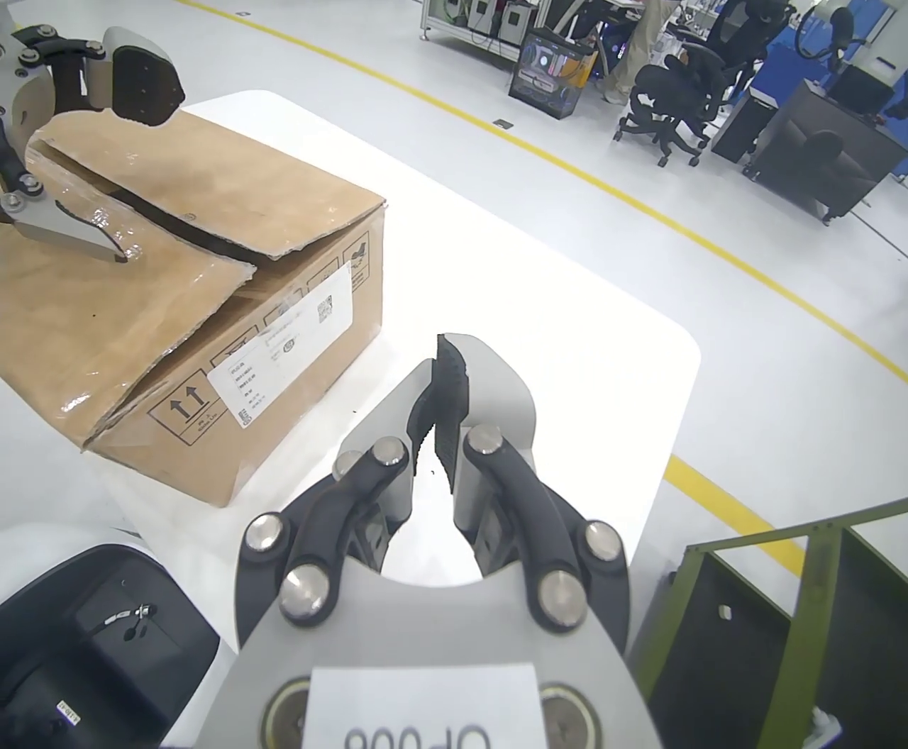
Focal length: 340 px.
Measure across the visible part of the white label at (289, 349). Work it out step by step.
Real size: about 12.5 cm
Edges: (224, 402), (352, 300)
Size in pixels = sqrt((352 - 224)^2 + (402 - 300)^2) = 164 px
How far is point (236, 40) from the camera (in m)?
2.35
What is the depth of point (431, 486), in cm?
31.8
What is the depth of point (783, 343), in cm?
149.8
